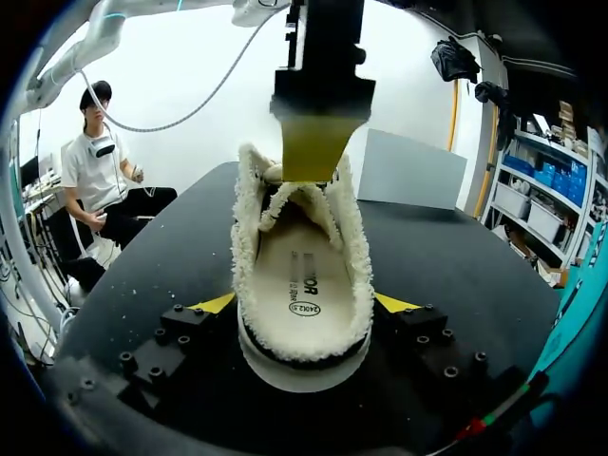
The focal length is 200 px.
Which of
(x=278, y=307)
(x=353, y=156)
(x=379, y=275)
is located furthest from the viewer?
(x=353, y=156)

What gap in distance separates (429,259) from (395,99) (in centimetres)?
159.2

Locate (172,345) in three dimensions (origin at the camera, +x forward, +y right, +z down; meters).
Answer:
(0.055, -0.052, 0.046)

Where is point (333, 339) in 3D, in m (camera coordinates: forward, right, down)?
(0.078, 0.013, 0.050)

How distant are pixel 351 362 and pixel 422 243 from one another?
225mm

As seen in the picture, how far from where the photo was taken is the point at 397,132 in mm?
1388

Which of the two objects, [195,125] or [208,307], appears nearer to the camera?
[208,307]

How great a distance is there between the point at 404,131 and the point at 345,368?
69.11 inches

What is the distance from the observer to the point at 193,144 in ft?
4.106

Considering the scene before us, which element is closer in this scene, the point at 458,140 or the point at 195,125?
the point at 195,125

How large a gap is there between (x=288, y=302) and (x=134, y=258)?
0.182m

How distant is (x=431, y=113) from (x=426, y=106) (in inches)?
3.27

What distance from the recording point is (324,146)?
0.063m

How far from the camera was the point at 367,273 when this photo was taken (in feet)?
0.326

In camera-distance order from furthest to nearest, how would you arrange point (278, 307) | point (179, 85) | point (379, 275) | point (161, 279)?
point (179, 85)
point (379, 275)
point (161, 279)
point (278, 307)

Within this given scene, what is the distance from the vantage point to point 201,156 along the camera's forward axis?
1311 millimetres

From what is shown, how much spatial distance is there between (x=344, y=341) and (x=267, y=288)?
0.056 m

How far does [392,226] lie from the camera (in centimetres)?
28.6

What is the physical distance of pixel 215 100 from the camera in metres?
1.126

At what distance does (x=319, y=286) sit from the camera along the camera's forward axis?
11.8 centimetres

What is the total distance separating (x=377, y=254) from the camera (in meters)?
0.215

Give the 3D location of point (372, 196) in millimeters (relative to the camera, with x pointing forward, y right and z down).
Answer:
(380, 134, -60)

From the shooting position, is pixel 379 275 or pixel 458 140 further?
pixel 458 140
